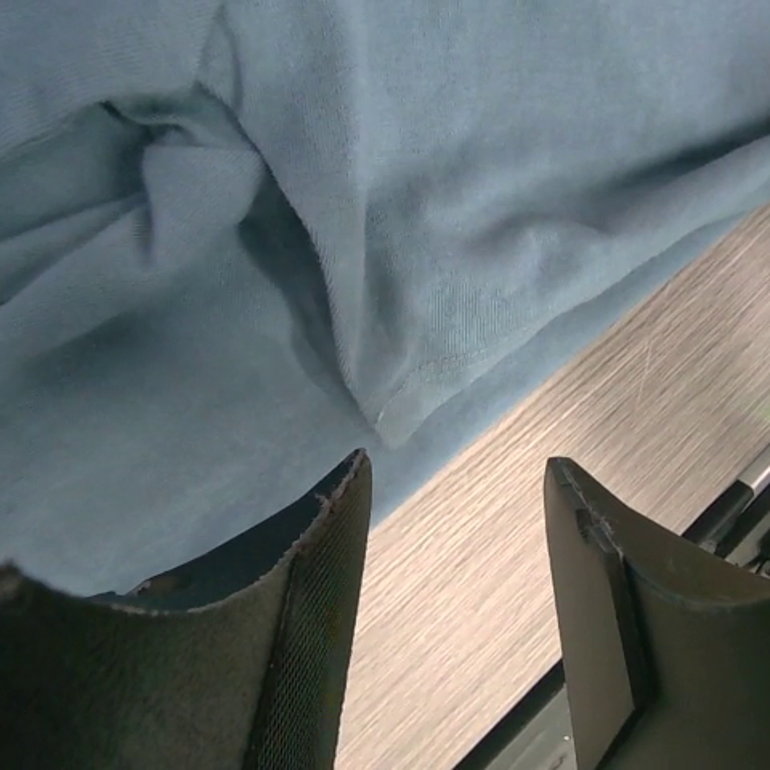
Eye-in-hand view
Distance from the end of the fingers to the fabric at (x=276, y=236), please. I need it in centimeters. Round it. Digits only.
7

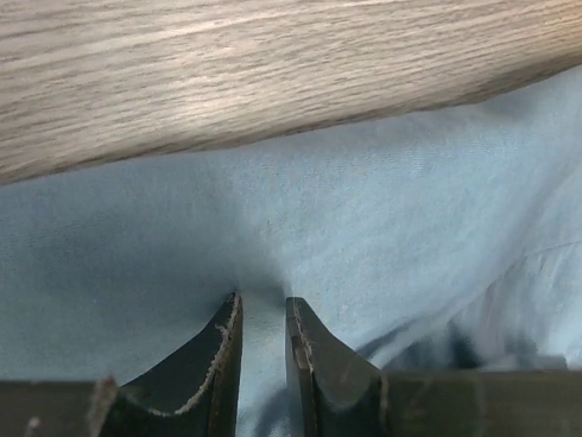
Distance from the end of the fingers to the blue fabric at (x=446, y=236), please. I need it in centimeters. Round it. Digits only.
8

